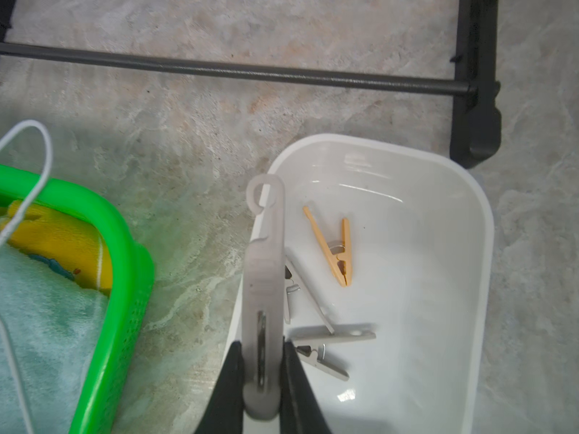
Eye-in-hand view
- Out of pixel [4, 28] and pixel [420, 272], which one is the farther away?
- Looks like pixel [4, 28].
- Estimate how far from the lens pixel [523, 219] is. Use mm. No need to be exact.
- Roughly 251 mm.
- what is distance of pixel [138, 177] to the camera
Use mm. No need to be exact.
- About 256 mm.
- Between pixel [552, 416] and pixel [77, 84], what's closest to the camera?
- Closer: pixel [552, 416]
